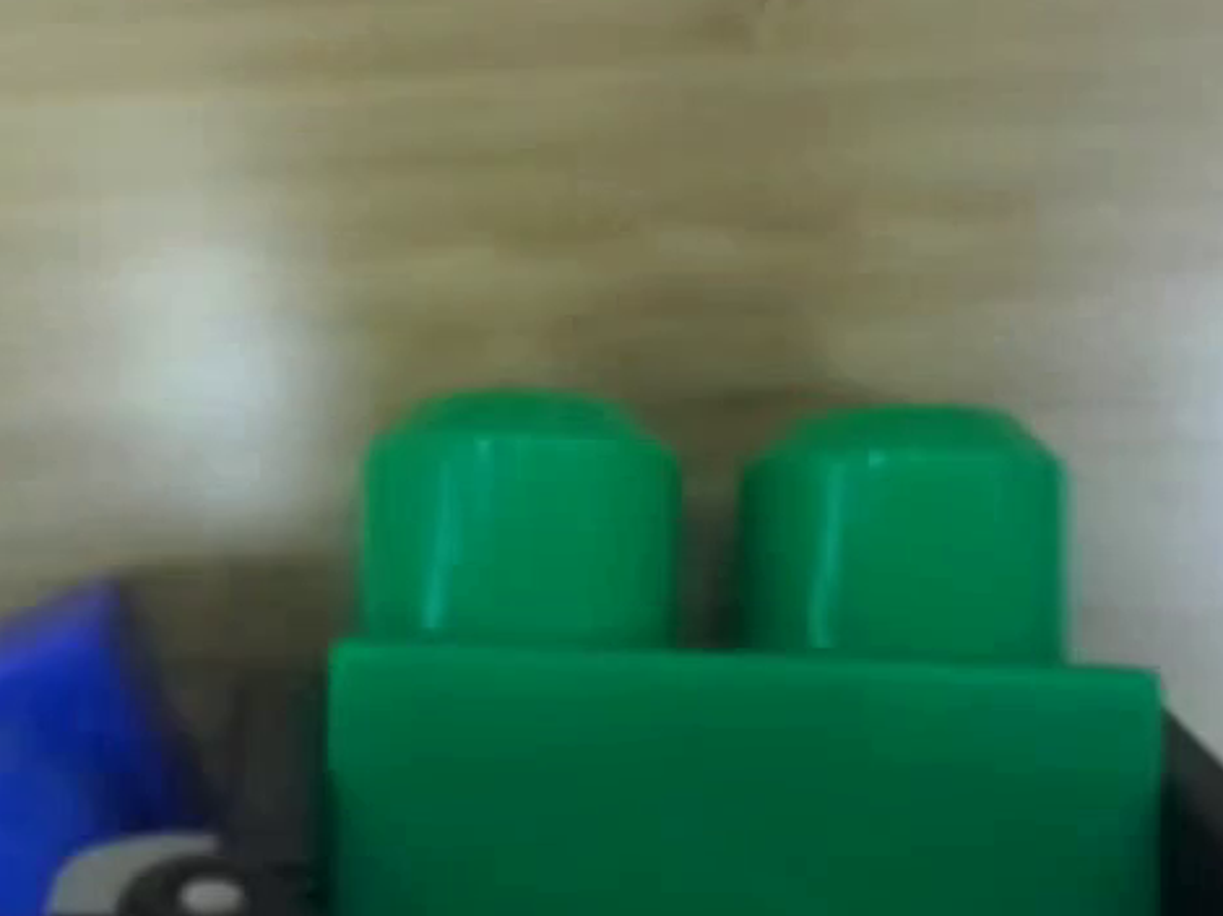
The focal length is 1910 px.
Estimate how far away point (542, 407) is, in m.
0.15
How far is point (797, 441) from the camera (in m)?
0.15
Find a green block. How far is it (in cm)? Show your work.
Position in the image: (768, 873)
Opposite edges: (330, 775), (1157, 790)
Apparent size = √((1157 - 330)² + (790 - 775)²) = 827 px
True size ≈ 6.3 cm
Distance = focal length · true size / apparent size = 1910 · 6.3 / 827 = 14.6 cm
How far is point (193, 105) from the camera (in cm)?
17.4
